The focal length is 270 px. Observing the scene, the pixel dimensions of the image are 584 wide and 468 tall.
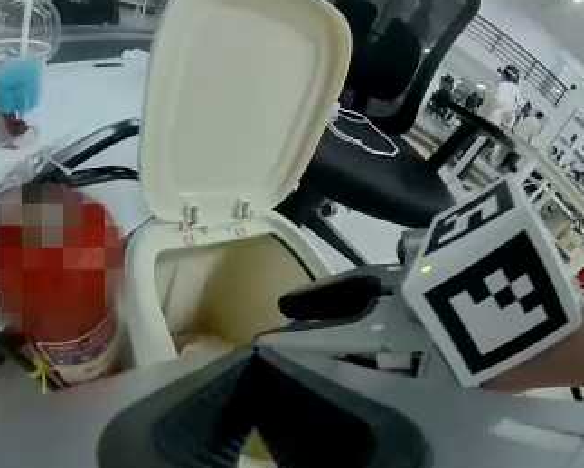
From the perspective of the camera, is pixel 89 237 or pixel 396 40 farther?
pixel 396 40

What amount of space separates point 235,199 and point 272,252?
0.271ft

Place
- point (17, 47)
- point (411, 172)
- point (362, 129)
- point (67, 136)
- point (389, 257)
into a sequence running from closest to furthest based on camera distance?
point (17, 47), point (67, 136), point (411, 172), point (362, 129), point (389, 257)

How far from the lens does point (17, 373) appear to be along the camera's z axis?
216mm

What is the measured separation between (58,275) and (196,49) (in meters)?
0.217

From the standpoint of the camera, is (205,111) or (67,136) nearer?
(205,111)

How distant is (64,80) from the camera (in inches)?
14.48

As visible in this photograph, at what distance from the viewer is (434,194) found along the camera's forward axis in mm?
572

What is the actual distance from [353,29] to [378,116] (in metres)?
0.286

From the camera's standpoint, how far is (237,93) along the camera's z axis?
8.65 inches

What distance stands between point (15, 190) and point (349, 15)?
34.91 inches

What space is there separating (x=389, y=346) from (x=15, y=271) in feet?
0.869

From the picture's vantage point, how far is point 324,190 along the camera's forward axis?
0.490 meters

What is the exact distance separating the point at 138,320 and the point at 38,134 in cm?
30.6

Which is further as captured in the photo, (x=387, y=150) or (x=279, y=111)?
(x=387, y=150)

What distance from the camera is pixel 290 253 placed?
332 millimetres

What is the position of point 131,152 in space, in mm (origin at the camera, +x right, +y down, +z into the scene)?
(-281, -143, 415)

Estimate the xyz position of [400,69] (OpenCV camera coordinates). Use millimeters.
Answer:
(346, -494, 742)

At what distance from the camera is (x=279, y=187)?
1.050 feet

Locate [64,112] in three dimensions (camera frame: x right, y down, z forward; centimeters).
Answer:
(-35.2, -19.0, 31.3)

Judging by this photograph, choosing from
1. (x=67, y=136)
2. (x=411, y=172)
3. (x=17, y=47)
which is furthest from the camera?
(x=411, y=172)

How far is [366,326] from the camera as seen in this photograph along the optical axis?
156mm

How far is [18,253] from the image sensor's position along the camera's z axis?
0.145 m
